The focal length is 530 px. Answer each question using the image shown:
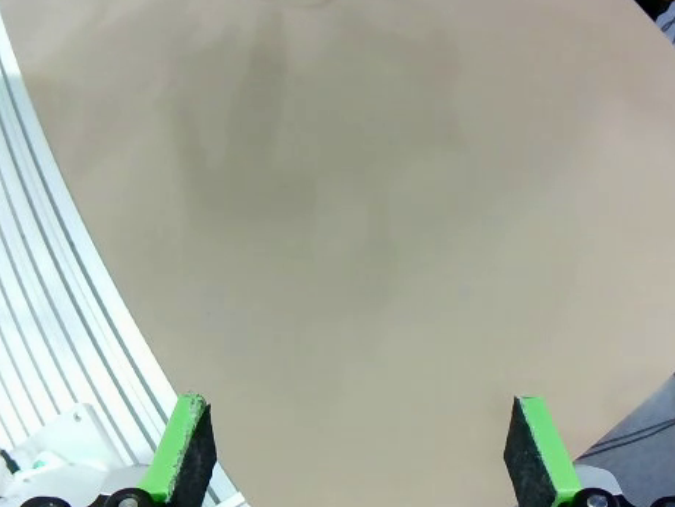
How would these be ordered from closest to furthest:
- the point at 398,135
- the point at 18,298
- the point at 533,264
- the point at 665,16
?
the point at 533,264 < the point at 398,135 < the point at 18,298 < the point at 665,16

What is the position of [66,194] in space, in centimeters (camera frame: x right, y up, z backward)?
(-34.6, 7.8, -61.5)

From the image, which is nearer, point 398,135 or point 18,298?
point 398,135

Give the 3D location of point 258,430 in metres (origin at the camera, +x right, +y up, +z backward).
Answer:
(-0.063, -0.140, -0.404)

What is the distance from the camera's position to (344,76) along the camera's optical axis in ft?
1.523

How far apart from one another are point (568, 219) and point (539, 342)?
11.0 centimetres

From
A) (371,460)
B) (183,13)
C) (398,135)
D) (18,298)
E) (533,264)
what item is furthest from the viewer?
(18,298)

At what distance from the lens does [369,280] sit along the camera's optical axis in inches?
16.74

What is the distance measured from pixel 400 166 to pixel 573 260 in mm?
168

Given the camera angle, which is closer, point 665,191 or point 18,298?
point 665,191

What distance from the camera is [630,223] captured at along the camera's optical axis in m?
0.424

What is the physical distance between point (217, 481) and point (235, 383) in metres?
0.197

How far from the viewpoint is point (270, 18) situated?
48.3cm

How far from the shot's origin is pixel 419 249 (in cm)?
42.8

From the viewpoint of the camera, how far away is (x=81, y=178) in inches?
18.07

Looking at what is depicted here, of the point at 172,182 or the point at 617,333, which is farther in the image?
the point at 172,182

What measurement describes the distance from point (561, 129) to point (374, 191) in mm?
183

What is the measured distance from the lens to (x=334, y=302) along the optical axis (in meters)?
0.423

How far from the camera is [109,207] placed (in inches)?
17.74

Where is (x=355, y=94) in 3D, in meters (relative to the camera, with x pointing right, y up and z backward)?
(0.015, 0.142, -0.460)

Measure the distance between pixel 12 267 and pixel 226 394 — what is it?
0.395 m

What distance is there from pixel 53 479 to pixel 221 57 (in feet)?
1.569

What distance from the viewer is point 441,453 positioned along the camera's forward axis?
394 mm
